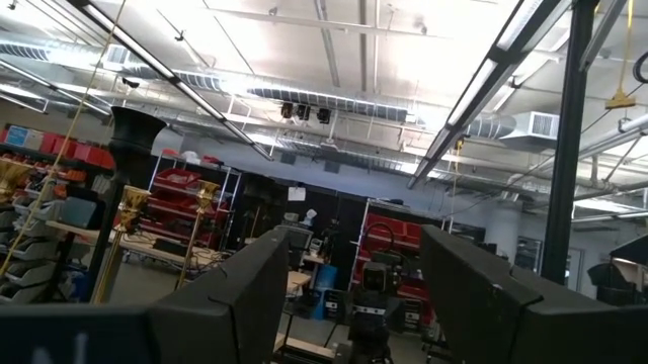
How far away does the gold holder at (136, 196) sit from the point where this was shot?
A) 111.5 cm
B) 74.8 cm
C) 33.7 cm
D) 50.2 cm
C
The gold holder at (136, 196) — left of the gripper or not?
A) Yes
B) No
A
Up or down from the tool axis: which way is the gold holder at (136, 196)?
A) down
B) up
A
